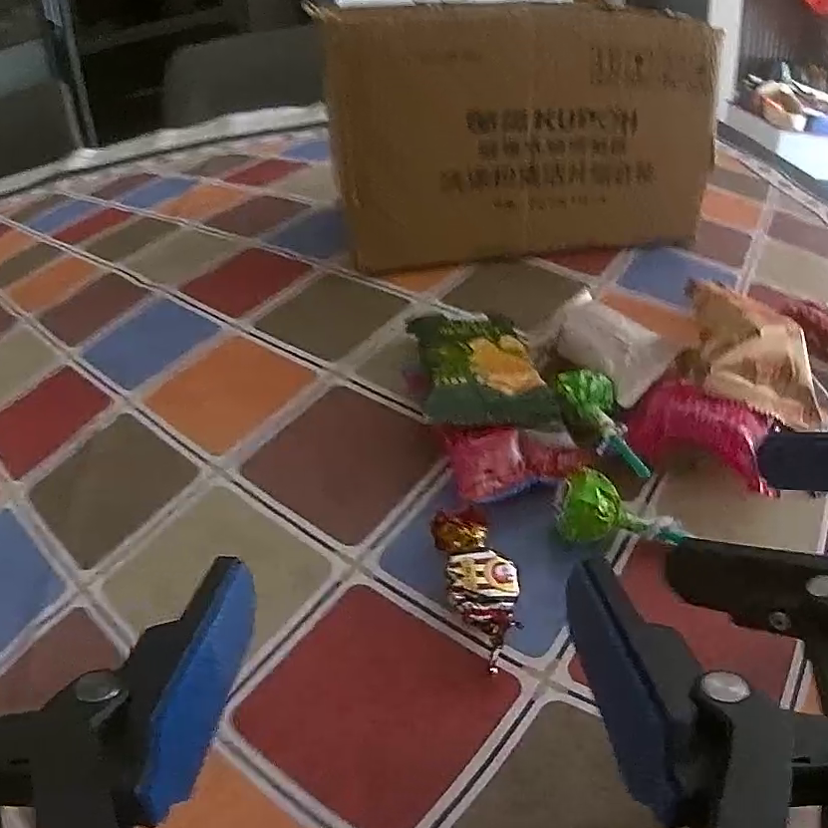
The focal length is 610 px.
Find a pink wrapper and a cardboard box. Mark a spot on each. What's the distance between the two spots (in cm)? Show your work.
Pink wrapper: at (496, 463), depth ≈ 21.9 cm
Cardboard box: at (485, 131), depth ≈ 29.8 cm
Difference in the image plane ≈ 16.7 cm
Depth difference = 29.8 - 21.9 = 7.9 cm
Straight-line distance = sqrt(difference in the image plane^2 + depth difference^2) = sqrt(16.7^2 + 7.9^2) = 18.5 cm
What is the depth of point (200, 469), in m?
0.245
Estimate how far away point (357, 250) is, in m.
0.337
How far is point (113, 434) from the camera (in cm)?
26.4
